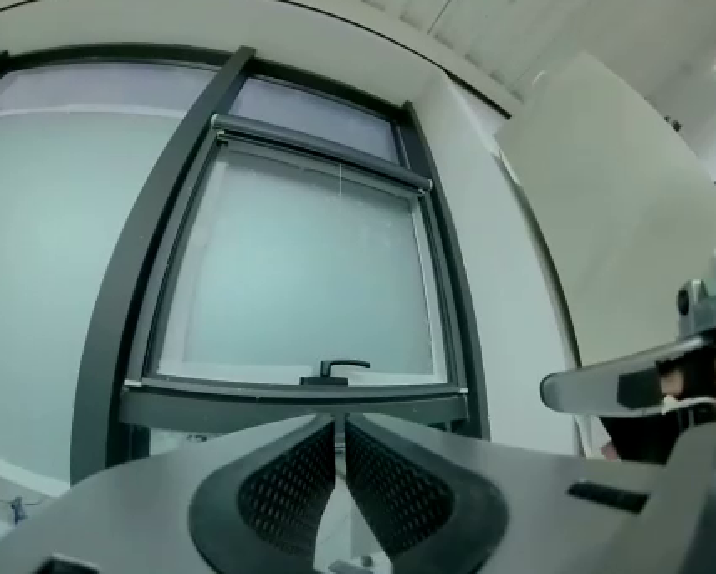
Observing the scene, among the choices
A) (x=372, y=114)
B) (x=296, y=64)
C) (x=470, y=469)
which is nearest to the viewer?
(x=470, y=469)

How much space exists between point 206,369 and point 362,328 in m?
0.42

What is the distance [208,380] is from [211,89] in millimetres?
957

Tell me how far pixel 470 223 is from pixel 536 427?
25.74 inches

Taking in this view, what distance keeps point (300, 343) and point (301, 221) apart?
1.262 ft

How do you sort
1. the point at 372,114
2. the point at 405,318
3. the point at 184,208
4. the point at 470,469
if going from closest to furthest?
the point at 470,469
the point at 184,208
the point at 405,318
the point at 372,114

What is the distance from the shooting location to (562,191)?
534 mm

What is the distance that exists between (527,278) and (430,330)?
1.094ft

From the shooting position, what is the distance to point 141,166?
22.58 inches

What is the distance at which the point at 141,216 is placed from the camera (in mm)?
440

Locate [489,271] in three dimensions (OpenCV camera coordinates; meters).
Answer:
(0.406, -0.048, 0.741)

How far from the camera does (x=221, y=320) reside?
554mm

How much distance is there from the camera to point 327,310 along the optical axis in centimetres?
68.9

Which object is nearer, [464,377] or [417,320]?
[464,377]

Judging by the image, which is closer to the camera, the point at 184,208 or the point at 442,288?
the point at 184,208

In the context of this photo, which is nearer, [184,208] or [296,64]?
[184,208]

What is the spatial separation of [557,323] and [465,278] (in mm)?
334

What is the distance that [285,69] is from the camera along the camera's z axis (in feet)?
3.44

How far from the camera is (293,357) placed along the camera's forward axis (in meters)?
0.60

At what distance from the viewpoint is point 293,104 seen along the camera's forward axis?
106.3cm

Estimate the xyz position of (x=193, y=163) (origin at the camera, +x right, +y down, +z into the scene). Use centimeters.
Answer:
(-44.8, -35.0, 57.8)

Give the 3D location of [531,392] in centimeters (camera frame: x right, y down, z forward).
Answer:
(43.8, 25.8, 54.2)

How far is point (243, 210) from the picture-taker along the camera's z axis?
69.5 cm
